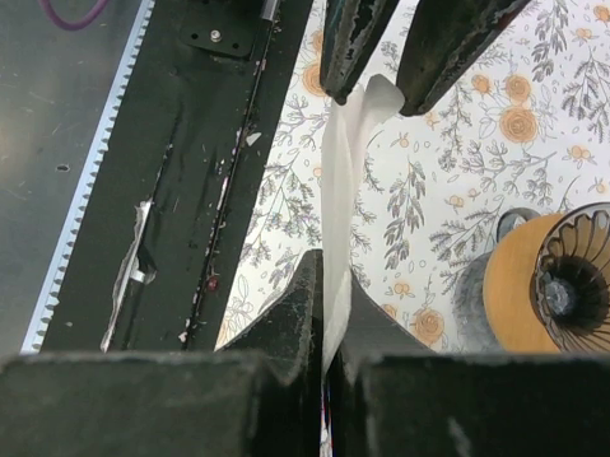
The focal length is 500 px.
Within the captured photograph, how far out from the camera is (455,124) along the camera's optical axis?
483 millimetres

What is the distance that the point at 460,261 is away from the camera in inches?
18.01

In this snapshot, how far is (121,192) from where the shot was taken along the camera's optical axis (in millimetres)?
450

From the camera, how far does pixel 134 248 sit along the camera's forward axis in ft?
1.449

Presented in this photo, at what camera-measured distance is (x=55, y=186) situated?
45.0 cm

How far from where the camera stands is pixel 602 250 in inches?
13.11

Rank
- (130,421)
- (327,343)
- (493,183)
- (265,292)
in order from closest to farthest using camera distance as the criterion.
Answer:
(130,421)
(327,343)
(265,292)
(493,183)

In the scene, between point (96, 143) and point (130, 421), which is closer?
point (130, 421)

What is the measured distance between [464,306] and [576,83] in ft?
0.876

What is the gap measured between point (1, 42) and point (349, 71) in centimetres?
50.3

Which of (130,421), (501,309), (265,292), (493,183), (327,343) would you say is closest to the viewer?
(130,421)

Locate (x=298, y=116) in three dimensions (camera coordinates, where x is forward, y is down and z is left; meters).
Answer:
(0.476, -0.108, 0.006)

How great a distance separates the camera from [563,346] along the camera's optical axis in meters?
0.290

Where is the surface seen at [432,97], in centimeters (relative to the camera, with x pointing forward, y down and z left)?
(9.7, -2.6, -2.5)

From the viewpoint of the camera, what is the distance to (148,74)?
47.2cm

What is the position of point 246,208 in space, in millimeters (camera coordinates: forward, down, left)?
(461, -19, 53)

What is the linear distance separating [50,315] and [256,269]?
0.573 ft

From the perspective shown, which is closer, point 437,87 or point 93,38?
point 437,87

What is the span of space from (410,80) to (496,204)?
405 millimetres

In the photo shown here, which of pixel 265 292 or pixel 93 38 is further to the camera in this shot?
pixel 93 38

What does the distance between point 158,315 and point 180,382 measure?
1.382 ft

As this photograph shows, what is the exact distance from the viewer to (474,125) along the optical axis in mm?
484

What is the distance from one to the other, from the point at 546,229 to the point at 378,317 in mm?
302
